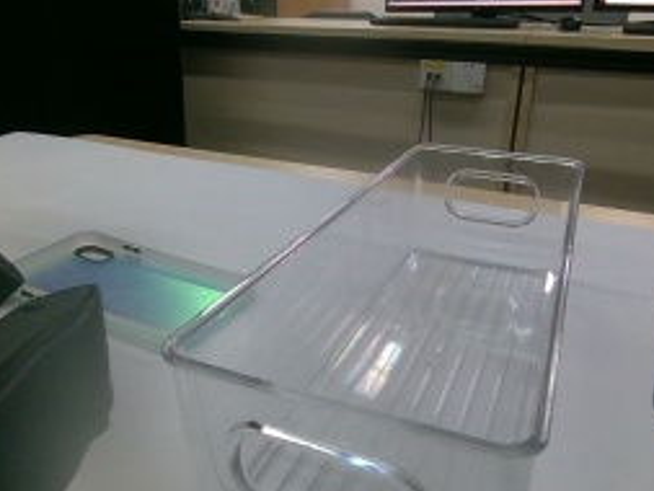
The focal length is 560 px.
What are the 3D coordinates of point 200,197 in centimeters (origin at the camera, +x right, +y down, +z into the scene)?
(-10.7, -4.0, 47.8)

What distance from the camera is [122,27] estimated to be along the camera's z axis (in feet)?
4.38

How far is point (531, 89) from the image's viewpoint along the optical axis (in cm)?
143.8

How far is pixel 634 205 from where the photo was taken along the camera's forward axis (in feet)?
4.76

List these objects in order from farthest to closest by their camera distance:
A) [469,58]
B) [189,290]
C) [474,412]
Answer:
[469,58] > [189,290] > [474,412]

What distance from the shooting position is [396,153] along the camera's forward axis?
64.21 inches

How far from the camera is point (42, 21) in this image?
3.849 feet

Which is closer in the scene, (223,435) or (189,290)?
(223,435)

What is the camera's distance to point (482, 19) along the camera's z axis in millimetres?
1706

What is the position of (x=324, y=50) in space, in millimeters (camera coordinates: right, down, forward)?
(-5, -419, 1223)

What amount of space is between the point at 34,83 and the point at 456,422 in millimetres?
1233

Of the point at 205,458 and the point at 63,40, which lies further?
the point at 63,40

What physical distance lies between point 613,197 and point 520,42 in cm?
59.8

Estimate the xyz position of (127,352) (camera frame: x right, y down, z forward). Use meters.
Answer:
(-0.098, 0.053, 0.276)

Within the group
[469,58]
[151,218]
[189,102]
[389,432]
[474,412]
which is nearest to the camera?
[389,432]

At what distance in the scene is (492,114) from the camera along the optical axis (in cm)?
149.4

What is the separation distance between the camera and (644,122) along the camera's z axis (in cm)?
136.7

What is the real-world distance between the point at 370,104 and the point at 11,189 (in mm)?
1225

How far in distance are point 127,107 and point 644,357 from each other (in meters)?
1.36

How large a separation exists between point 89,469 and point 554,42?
3.609 ft

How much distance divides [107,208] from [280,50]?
2.978 feet

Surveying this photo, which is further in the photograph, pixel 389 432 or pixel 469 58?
pixel 469 58

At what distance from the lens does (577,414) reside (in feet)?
0.76
